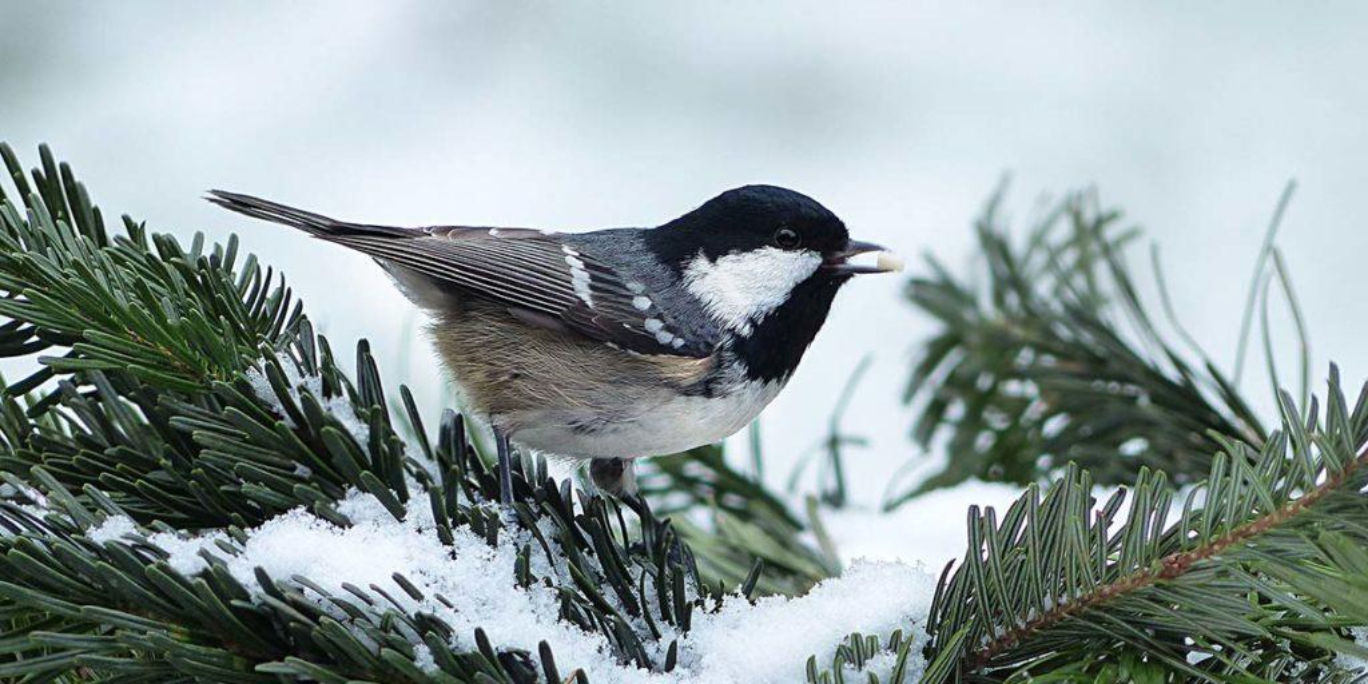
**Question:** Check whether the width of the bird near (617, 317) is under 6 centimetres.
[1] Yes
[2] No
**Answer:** [1] Yes

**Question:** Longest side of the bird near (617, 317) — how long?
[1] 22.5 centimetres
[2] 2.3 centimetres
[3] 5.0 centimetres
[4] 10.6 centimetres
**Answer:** [4] 10.6 centimetres

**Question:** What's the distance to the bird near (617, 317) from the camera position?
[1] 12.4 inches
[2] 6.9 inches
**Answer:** [1] 12.4 inches

